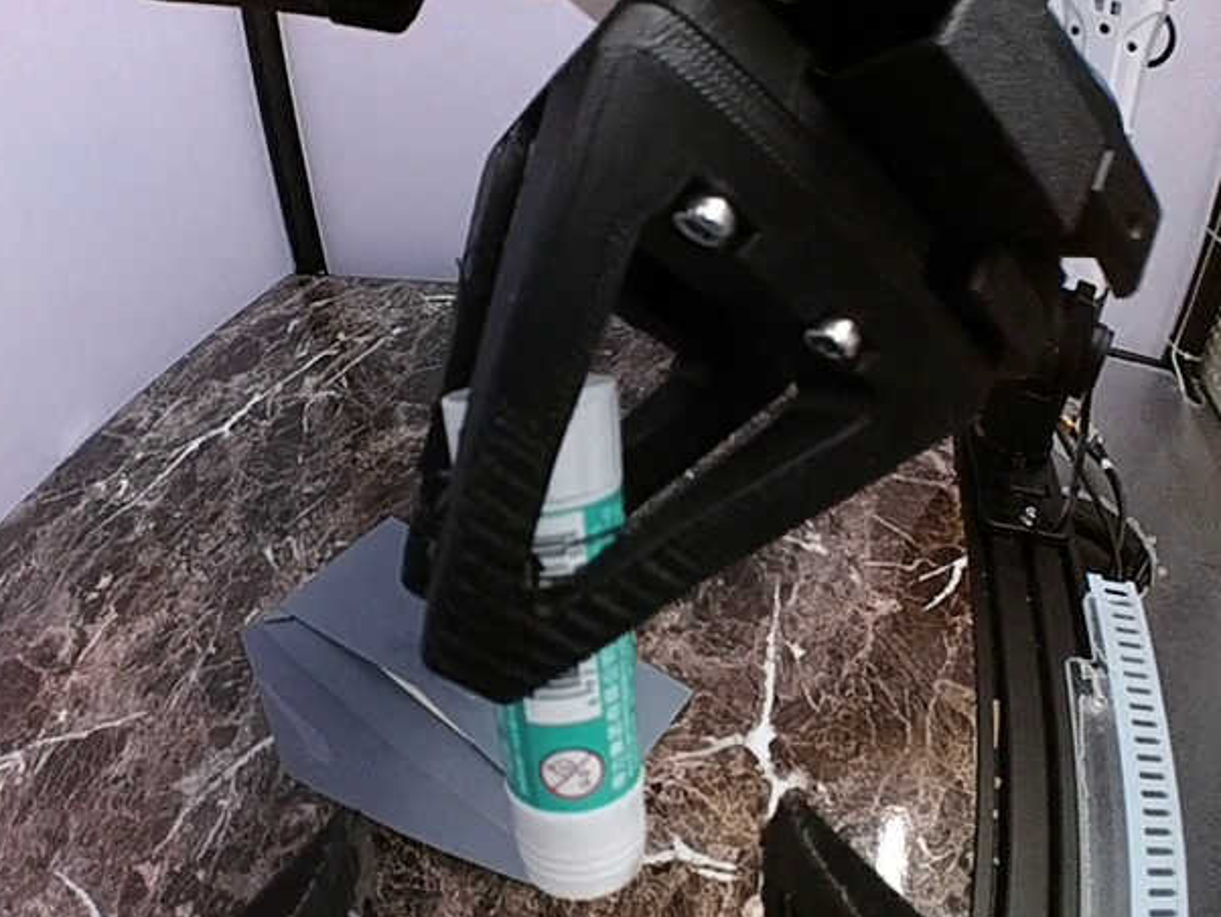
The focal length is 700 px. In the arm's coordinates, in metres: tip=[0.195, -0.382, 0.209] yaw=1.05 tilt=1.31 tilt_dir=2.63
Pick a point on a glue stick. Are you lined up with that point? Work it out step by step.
Glue stick: pixel (575, 771)
Going straight down, the gripper lands at: (576, 873)
Error right in the image: about 0.001 m
Error up in the image: about 0.011 m
Image right, in the arm's axes = (cos(yaw), sin(yaw)) = (cos(1.05), sin(1.05)) = (0.498, 0.867)
Image up, in the arm's axes = (-sin(yaw), cos(yaw)) = (-0.867, 0.498)
Move = error right * image right + error up * image up = 0.001 * (0.498, 0.867) + 0.011 * (-0.867, 0.498) = (-0.009, 0.006) m
Goal = tip + move = (0.195, -0.382) + (-0.009, 0.006) = (0.186, -0.376) m
Length of the move = sqrt((-0.009)^2 + 0.006^2) = 0.011 m
Lined up (within 0.02 m)? 0.011 < 0.02, so yes
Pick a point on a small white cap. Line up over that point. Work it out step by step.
Small white cap: pixel (587, 467)
Going straight down, the gripper lands at: (576, 873)
Error right in the image: about 0.004 m
Error up in the image: about 0.029 m
Image right, in the arm's axes = (cos(yaw), sin(yaw)) = (cos(1.05), sin(1.05)) = (0.498, 0.867)
Image up, in the arm's axes = (-sin(yaw), cos(yaw)) = (-0.867, 0.498)
Move = error right * image right + error up * image up = 0.004 * (0.498, 0.867) + 0.029 * (-0.867, 0.498) = (-0.023, 0.018) m
Goal = tip + move = (0.195, -0.382) + (-0.023, 0.018) = (0.172, -0.364) m
Length of the move = sqrt((-0.023)^2 + 0.018^2) = 0.029 m
Lined up before the move (within 0.02 m)? 0.029 >= 0.02, so no
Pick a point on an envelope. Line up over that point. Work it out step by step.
Envelope: pixel (376, 733)
Going straight down, the gripper lands at: (576, 873)
Error right in the image: about -0.102 m
Error up in the image: about 0.129 m
Image right, in the arm's axes = (cos(yaw), sin(yaw)) = (cos(1.05), sin(1.05)) = (0.498, 0.867)
Image up, in the arm's axes = (-sin(yaw), cos(yaw)) = (-0.867, 0.498)
Move = error right * image right + error up * image up = -0.102 * (0.498, 0.867) + 0.129 * (-0.867, 0.498) = (-0.163, -0.024) m
Goal = tip + move = (0.195, -0.382) + (-0.163, -0.024) = (0.032, -0.406) m
Length of the move = sqrt((-0.163)^2 + (-0.024)^2) = 0.165 m
Lined up before the move (within 0.02 m)? 0.165 >= 0.02, so no
